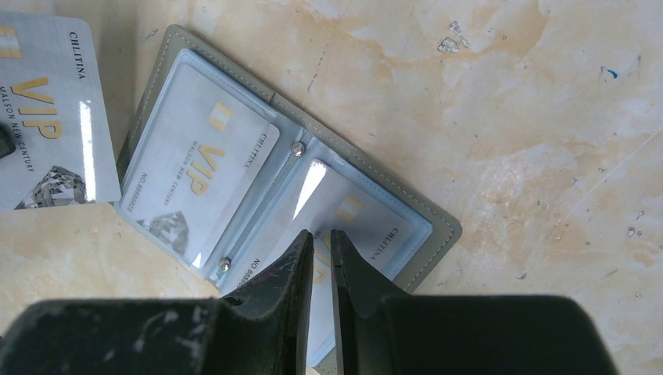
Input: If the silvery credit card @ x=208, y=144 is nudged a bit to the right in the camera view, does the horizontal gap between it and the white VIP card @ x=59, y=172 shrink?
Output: no
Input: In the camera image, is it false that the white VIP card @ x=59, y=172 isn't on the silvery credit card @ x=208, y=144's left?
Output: yes
